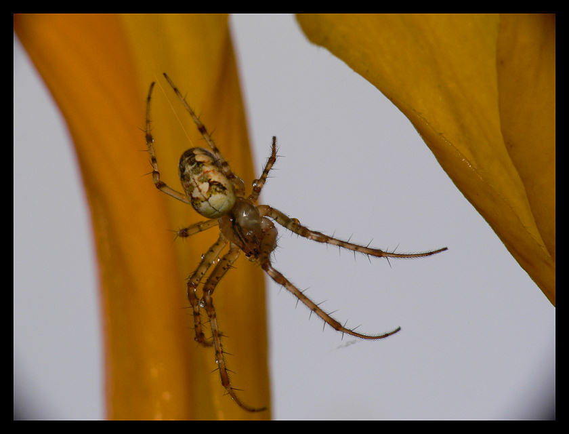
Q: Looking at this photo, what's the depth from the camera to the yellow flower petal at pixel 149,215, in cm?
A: The yellow flower petal at pixel 149,215 sits about 4.2 cm away.
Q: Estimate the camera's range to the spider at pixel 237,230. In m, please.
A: Approximately 0.048 m.
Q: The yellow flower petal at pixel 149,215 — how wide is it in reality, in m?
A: Looks like 0.008 m.
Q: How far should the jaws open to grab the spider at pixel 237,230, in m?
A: 0.014 m, roughly.
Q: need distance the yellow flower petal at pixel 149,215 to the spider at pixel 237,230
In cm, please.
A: It comes to 0.7 cm.
